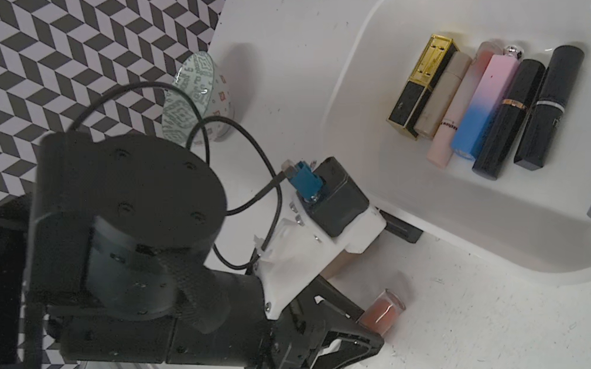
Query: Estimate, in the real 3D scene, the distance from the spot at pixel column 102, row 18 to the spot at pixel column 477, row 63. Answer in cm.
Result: 53.0 centimeters.
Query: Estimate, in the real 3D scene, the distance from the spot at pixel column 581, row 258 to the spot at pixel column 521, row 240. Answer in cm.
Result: 3.8 centimeters.
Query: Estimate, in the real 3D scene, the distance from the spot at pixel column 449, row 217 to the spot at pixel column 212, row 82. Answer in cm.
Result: 33.8 centimeters.
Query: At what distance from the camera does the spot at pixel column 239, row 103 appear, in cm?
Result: 56.1 centimeters.
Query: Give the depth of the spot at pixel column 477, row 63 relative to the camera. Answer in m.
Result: 0.312 meters.
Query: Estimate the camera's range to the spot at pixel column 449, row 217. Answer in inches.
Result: 11.7 inches.
